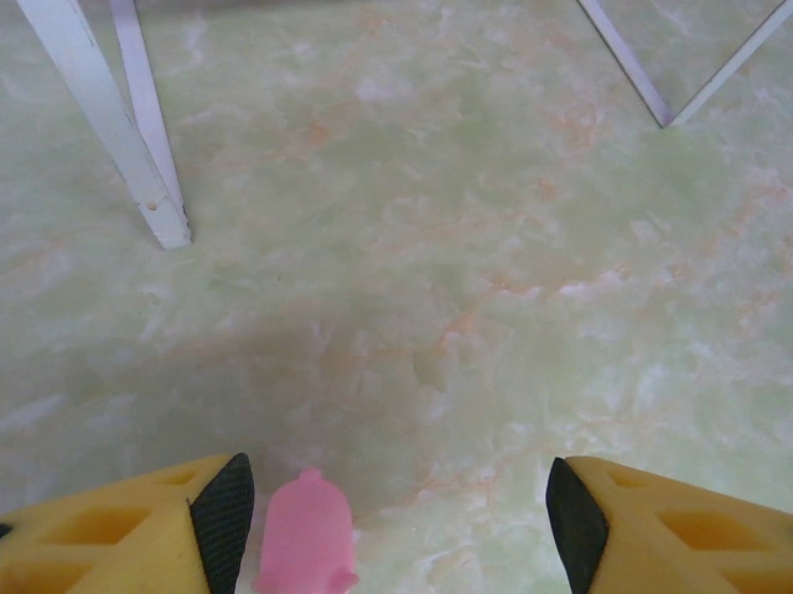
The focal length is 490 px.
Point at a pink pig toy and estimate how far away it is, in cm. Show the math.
Pixel: (306, 547)
Edge pixels: (265, 530), (352, 530)
Size in pixels = 352 - 265 = 87 px
True size ≈ 2.8 cm
Depth = focal length × true size / size in pixels = 490 × 2.8 / 87 = 15.8 cm
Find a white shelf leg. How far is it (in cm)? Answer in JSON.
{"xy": [58, 21], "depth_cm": 11.3}
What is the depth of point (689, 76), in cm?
31.3
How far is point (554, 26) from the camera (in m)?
0.310
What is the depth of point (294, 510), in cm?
15.7
